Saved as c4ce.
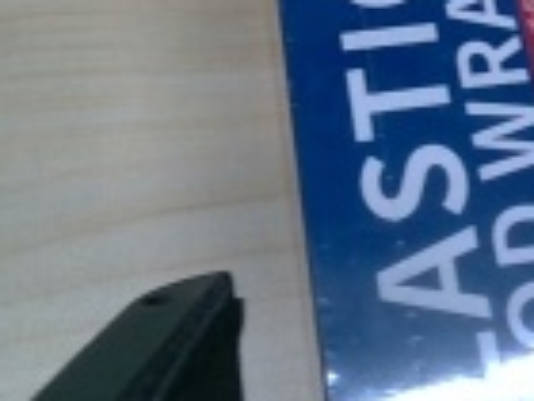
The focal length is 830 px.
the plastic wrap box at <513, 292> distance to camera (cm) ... 10.1
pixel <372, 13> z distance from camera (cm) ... 12.1
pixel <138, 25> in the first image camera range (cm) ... 18.7
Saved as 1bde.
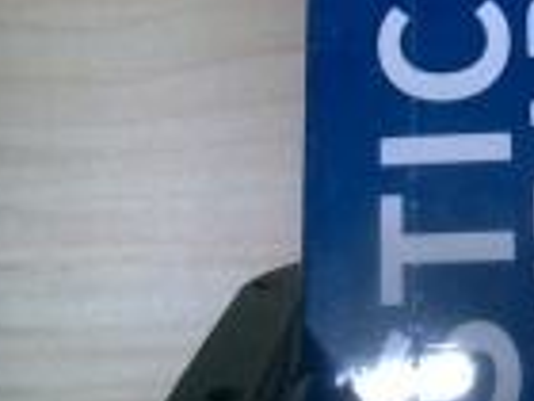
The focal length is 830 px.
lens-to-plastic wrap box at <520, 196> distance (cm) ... 7.8
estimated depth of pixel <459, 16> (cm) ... 8.6
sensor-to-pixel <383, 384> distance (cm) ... 7.7
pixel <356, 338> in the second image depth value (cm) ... 8.0
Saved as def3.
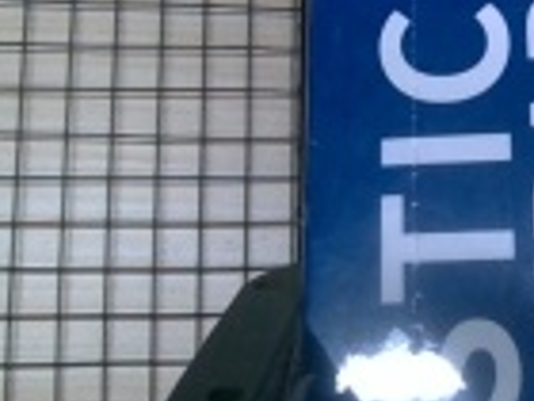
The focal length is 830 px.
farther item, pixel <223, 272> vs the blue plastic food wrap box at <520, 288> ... pixel <223, 272>
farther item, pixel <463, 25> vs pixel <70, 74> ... pixel <70, 74>
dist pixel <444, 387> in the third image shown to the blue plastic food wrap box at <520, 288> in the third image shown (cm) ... 1.2
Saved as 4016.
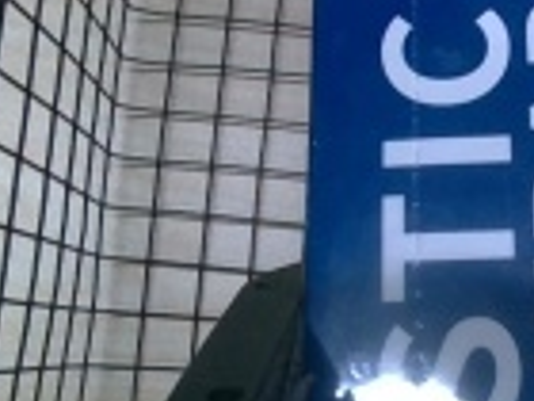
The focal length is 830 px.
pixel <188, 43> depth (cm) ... 23.2
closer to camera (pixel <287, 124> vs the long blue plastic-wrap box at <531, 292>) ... long blue plastic-wrap box at <531, 292>
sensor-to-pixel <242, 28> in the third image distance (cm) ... 25.9
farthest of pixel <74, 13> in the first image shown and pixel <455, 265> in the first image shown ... pixel <74, 13> in the first image shown
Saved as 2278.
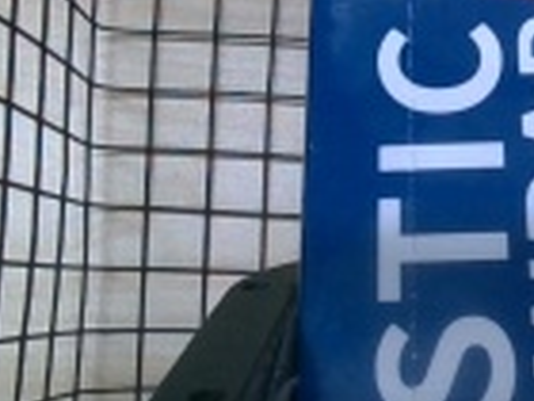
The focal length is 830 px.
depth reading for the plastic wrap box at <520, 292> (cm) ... 7.3
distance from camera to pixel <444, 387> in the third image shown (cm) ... 7.6
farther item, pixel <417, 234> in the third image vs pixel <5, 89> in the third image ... pixel <5, 89> in the third image
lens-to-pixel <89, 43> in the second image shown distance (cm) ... 19.4
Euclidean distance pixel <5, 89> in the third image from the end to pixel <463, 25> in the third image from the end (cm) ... 19.9
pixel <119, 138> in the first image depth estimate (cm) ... 17.5
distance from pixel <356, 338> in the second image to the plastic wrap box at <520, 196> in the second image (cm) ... 2.1
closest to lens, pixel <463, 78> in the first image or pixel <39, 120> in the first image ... pixel <463, 78> in the first image
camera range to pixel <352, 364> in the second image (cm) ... 7.9
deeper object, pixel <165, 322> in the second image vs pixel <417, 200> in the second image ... pixel <165, 322> in the second image
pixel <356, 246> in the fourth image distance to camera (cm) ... 8.4
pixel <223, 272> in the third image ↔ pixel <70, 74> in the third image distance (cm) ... 7.4
